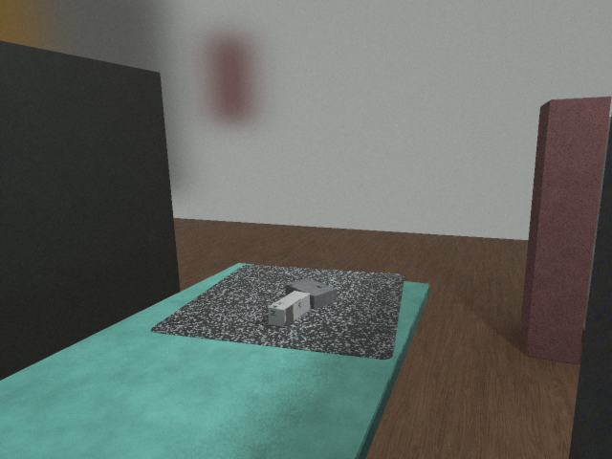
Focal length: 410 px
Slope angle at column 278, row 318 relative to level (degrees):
90
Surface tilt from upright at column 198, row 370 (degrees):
90
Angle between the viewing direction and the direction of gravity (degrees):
78
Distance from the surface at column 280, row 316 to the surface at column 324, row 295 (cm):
12
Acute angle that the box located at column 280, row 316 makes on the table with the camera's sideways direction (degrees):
60
